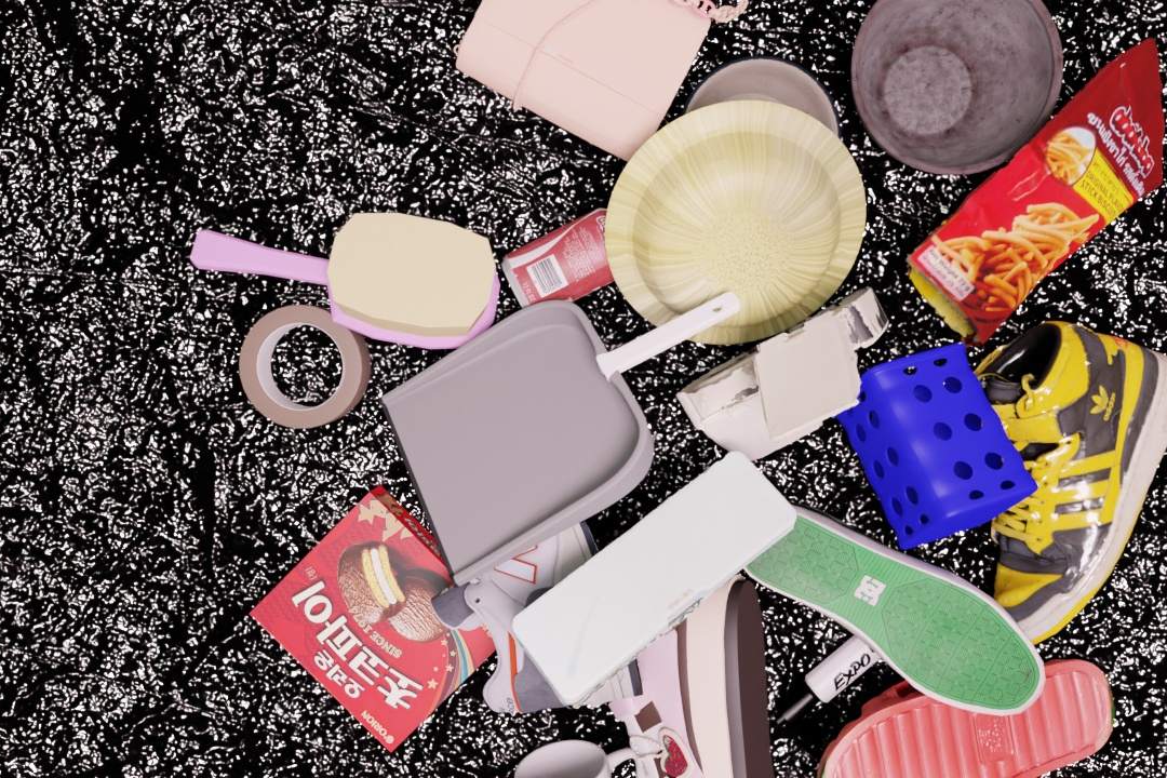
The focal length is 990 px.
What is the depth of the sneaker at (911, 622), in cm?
73.2
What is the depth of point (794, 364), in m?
0.624
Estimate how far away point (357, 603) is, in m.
0.753
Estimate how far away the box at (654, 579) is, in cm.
65.6
